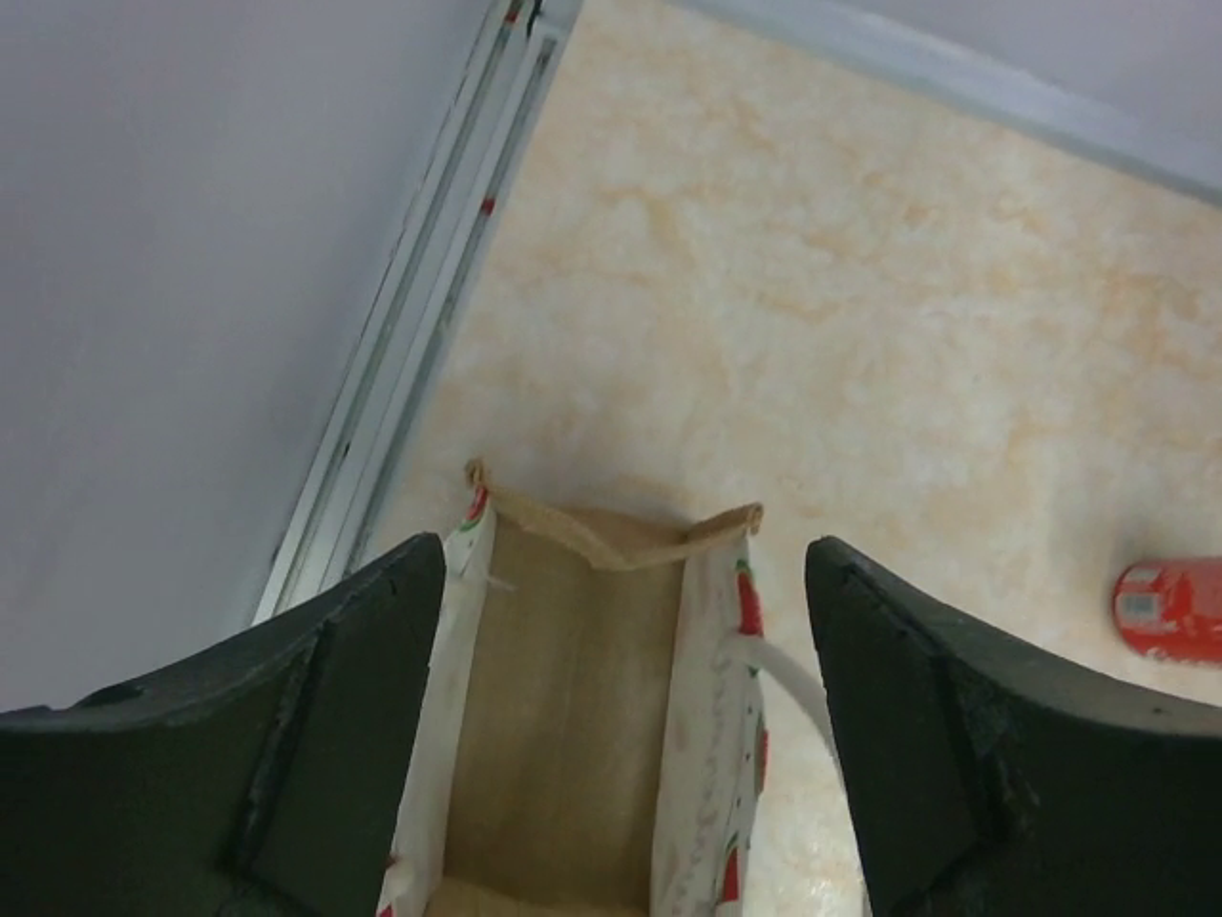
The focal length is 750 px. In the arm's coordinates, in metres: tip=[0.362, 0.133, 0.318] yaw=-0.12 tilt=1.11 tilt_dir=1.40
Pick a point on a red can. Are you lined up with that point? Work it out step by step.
Red can: pixel (1165, 600)
Going straight down, the gripper lands at: (582, 609)
Error right in the picture ~ 0.336 m
Error up in the picture ~ 0.003 m
Picture right, in the arm's axes = (cos(yaw), sin(yaw)) = (cos(-0.12), sin(-0.12)) = (0.993, -0.120)
Picture up, in the arm's axes = (-sin(yaw), cos(yaw)) = (0.120, 0.993)
Move = error right * picture right + error up * picture up = 0.336 * (0.993, -0.120) + 0.003 * (0.120, 0.993) = (0.334, -0.037) m
Target = tip + move = (0.362, 0.133) + (0.334, -0.037) = (0.696, 0.096) m
Length of the move = sqrt(0.334**2 + (-0.037)**2) = 0.336 m
Lined up (within 0.02 m)? 0.336 >= 0.02, so no
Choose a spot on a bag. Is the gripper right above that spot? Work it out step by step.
Bag: pixel (587, 772)
Going straight down, the gripper lands at: (582, 609)
Error right in the picture ~ 0.003 m
Error up in the picture ~ -0.090 m
Picture right, in the arm's axes = (cos(yaw), sin(yaw)) = (cos(-0.12), sin(-0.12)) = (0.993, -0.120)
Picture up, in the arm's axes = (-sin(yaw), cos(yaw)) = (0.120, 0.993)
Move = error right * picture right + error up * picture up = 0.003 * (0.993, -0.120) + (-0.090) * (0.120, 0.993) = (-0.008, -0.090) m
Target = tip + move = (0.362, 0.133) + (-0.008, -0.090) = (0.354, 0.043) m
Length of the move = sqrt((-0.008)**2 + (-0.090)**2) = 0.090 m
Lined up (within 0.02 m)? 0.090 >= 0.02, so no
